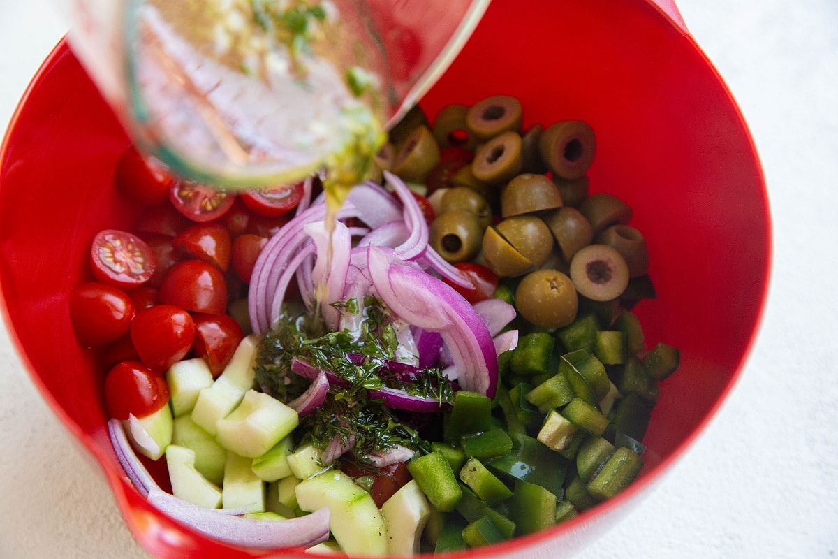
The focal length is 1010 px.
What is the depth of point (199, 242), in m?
0.351
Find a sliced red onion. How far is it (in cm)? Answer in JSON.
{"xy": [246, 526], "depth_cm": 29.6}
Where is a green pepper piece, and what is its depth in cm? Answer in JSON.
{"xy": [532, 465], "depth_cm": 32.6}
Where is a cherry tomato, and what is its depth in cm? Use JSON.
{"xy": [382, 479], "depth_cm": 32.1}
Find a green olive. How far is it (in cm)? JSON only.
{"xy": [547, 298], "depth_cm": 35.0}
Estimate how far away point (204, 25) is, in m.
0.263
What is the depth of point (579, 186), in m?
0.379
